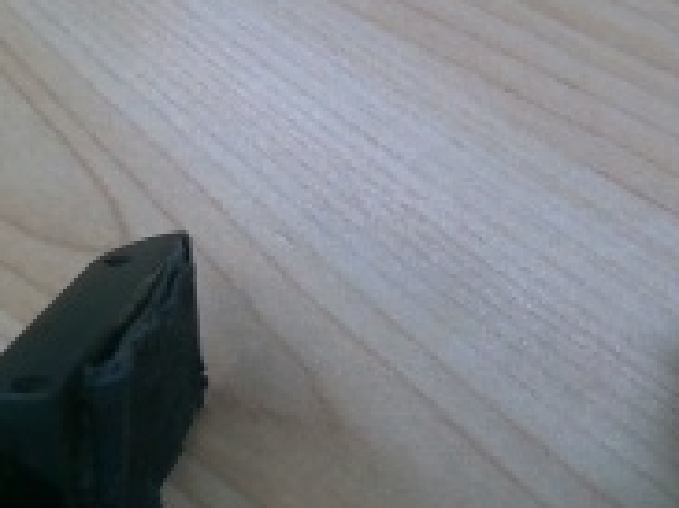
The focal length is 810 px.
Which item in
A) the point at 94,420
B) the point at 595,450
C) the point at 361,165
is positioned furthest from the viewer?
the point at 361,165

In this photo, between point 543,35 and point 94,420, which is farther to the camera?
point 543,35

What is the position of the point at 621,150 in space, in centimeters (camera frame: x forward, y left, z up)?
(12.5, -4.5, 1.7)

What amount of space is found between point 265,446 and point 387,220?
0.124 ft

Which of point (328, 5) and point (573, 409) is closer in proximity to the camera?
point (573, 409)

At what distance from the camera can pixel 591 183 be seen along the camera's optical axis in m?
0.123

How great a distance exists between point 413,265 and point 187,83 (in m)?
0.051

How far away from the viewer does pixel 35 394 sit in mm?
63

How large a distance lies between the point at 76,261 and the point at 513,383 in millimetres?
67

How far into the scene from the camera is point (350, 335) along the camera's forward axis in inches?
4.55

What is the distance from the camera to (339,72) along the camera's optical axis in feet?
0.449

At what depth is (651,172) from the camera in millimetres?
123

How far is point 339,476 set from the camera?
107 mm

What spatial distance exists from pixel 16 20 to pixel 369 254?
0.079 m

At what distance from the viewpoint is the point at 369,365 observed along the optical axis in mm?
114

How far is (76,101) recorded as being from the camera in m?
0.138

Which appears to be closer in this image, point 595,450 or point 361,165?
point 595,450

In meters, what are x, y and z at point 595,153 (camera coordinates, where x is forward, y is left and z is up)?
(0.126, -0.041, 0.016)

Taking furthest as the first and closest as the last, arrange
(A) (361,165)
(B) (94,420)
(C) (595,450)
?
(A) (361,165) > (C) (595,450) > (B) (94,420)

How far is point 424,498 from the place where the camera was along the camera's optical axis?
4.13 inches

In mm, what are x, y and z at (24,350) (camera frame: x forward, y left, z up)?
(70, 26, -8)

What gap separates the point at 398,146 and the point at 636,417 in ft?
0.179

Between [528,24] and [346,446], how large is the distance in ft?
0.260
